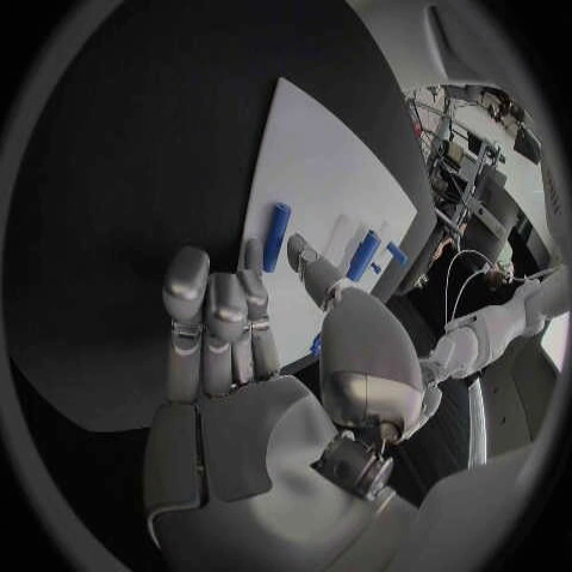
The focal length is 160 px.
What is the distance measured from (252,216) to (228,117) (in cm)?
6.3

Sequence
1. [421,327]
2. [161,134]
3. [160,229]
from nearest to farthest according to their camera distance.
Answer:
[161,134], [160,229], [421,327]

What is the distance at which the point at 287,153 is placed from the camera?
0.104 metres

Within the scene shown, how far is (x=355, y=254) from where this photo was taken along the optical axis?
0.203 meters

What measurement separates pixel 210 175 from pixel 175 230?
1.66 inches

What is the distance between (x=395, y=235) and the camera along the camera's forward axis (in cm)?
26.9

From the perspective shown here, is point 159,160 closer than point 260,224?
Yes

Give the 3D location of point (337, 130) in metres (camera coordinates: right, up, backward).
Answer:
(0.047, 0.105, -0.106)

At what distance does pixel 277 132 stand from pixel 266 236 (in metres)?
0.070

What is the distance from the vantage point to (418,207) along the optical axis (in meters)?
0.275

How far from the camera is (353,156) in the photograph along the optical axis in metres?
0.127

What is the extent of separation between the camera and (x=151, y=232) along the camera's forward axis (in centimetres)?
9.3

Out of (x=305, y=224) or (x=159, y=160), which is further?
(x=305, y=224)

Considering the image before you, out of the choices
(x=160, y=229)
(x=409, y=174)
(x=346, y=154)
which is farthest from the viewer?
(x=409, y=174)

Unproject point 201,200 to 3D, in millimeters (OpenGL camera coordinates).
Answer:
(-58, 49, -101)

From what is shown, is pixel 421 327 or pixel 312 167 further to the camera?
pixel 421 327

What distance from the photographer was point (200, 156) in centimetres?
8.3

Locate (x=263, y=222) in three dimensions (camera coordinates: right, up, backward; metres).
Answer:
(-0.015, 0.043, -0.131)

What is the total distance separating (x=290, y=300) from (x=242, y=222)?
117 mm

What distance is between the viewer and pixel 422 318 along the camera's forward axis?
2.197 meters

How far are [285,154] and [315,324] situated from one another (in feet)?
0.850

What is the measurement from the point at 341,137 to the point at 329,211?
62 mm

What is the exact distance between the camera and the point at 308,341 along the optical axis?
350 millimetres
